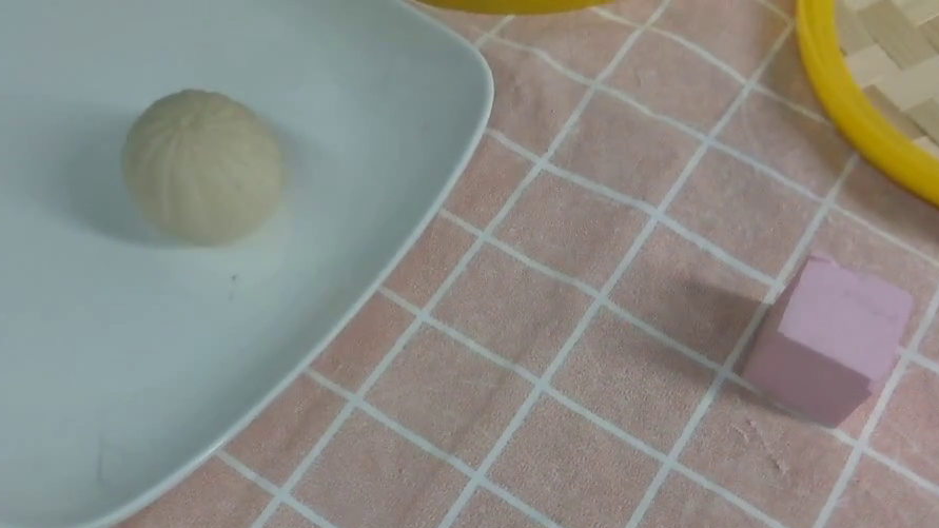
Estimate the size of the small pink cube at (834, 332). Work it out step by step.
Real size ≈ 4.7 cm
Opposite edges: (796, 409), (863, 274)
Size in the image = √((863 − 796)² + (409 − 274)²) = 151 px
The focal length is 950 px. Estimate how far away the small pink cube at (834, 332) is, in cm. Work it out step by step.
Depth = focal length × real size ÷ size in the image = 950 × 4.7 ÷ 151 = 29.6 cm
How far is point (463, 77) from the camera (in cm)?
35.2
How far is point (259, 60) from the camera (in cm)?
37.5
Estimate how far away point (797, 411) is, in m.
0.32
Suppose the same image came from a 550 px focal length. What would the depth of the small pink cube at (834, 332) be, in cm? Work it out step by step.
Depth = focal length × real size ÷ size in the image = 550 × 4.7 ÷ 151 = 17.1 cm
